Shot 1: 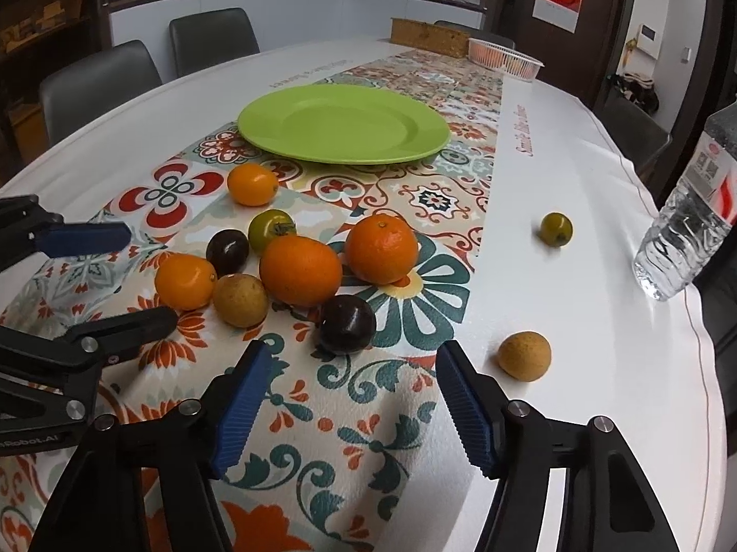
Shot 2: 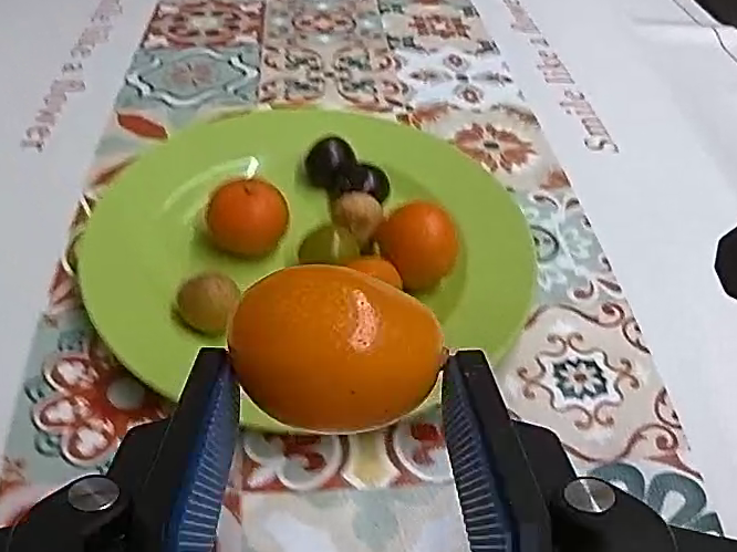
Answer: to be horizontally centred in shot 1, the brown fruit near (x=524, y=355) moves left.
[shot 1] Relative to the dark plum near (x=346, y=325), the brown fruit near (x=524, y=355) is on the right in the image.
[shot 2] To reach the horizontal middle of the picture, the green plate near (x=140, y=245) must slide right.
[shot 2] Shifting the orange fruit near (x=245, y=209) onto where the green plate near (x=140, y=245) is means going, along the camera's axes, 0.053 meters to the left, 0.017 meters down and 0.004 meters forward.
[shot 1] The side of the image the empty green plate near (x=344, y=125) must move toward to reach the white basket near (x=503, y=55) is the right.
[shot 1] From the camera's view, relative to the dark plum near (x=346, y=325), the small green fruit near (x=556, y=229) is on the right.
